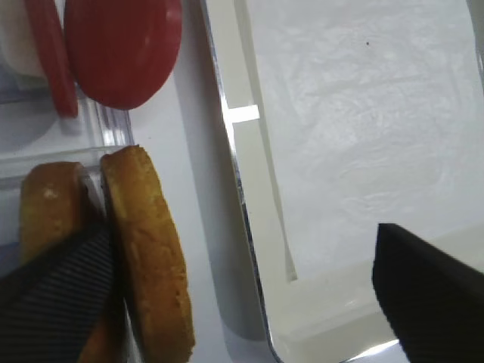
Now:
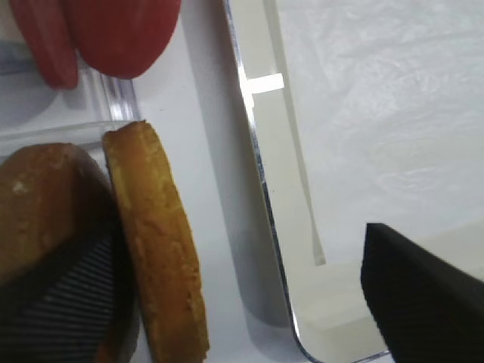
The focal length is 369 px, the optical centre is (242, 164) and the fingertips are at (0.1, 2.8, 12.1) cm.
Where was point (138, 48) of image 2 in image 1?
[139, 82]
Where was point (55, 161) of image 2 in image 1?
[72, 174]
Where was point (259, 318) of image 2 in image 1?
[235, 332]
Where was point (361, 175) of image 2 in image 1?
[328, 198]
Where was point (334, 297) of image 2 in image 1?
[305, 310]
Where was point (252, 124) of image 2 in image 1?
[233, 151]
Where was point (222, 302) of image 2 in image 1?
[202, 317]
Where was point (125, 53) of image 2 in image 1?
[127, 86]
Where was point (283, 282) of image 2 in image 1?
[260, 295]
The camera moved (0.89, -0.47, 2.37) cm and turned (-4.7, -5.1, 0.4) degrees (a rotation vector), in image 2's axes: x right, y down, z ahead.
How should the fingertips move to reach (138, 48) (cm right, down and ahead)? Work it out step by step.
Match in image 1: (139, 82)
Lens distortion: small
With the camera's turn undone = (139, 82) rotated by (4.7, 5.1, -0.4) degrees = (171, 52)
Disparity in x = 171 - 138 = 33 px
Pixels from centre = 171 - 242 = -71 px
Depth = (focal length × move right - pixels from centre × move ahead) / disparity = (369 × 0.89 - (-71) × 2.37) / 33 = (328.41 - (-168.27)) / 33 = 496.68 / 33 = 15.1 cm
Right of the camera = (x - centre x) × depth / focal length = (138 - 242) × 15.1 / 369 = -4.3 cm
Down from the camera = (y - centre y) × depth / focal length = (48 - 164) × 15.1 / 369 = -4.7 cm
Offset = (right, down, depth) - fingertips = (-4.3, -4.7, 15.1) - (0.1, 2.8, 12.1) = (-4.4, -7.5, 3.0) cm
Between the fingers? no
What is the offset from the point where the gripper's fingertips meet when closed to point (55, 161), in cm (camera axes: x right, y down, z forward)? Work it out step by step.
Match in image 1: (72, 174)
Lens distortion: small
With the camera's turn undone = (72, 174) rotated by (4.7, 5.1, -0.4) degrees = (110, 145)
Disparity in x = 110 - 55 = 55 px
Pixels from centre = 110 - 242 = -132 px
Depth = (focal length × move right - pixels from centre × move ahead) / disparity = (369 × 0.89 - (-132) × 2.37) / 55 = (328.41 - (-312.84)) / 55 = 641.25 / 55 = 11.7 cm
Right of the camera = (x - centre x) × depth / focal length = (55 - 242) × 11.7 / 369 = -5.9 cm
Down from the camera = (y - centre y) × depth / focal length = (161 - 164) × 11.7 / 369 = -0.1 cm
Offset = (right, down, depth) - fingertips = (-5.9, -0.1, 11.7) - (0.1, 2.8, 12.1) = (-6.0, -2.9, -0.4) cm
Between the fingers? no
